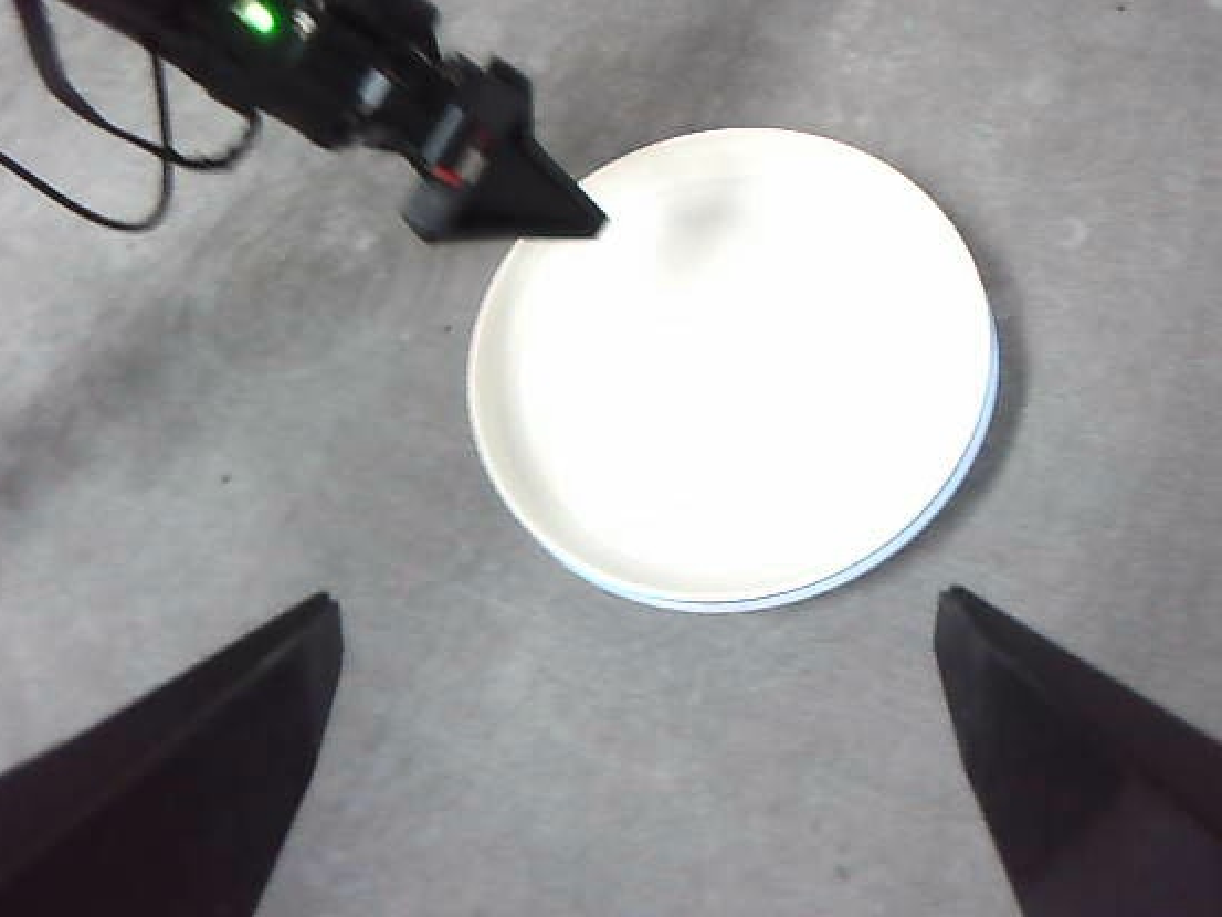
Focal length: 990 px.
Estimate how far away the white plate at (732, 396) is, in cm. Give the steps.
Real size ≈ 20.2 cm
Edges: (548, 547), (924, 195)
Size in pixels = √((924 - 548)² + (547 - 195)²) = 515 px
Depth = focal length × real size / size in pixels = 990 × 20.2 / 515 = 38.8 cm
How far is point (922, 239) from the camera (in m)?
0.394
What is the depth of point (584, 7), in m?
0.554
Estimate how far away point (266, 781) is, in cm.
10.2
